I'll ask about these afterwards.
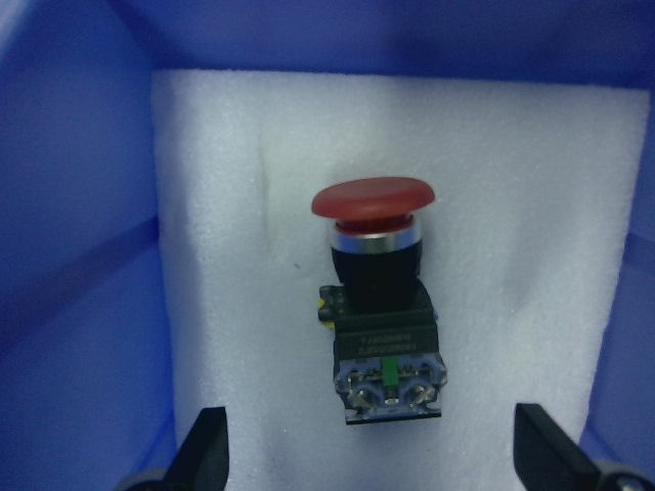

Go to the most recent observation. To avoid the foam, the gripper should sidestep left.
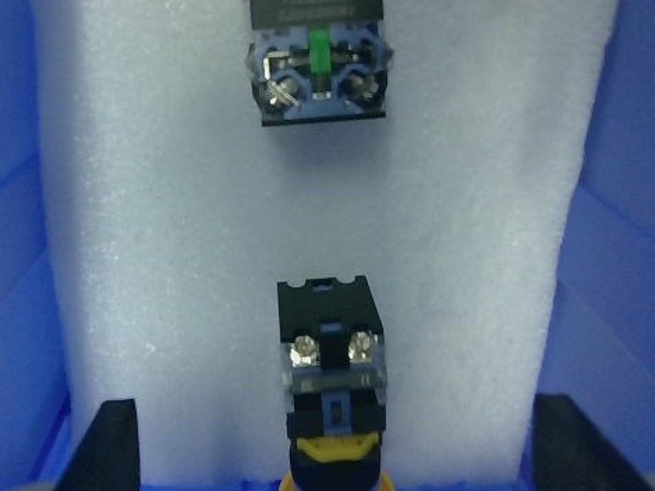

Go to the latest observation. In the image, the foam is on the left.
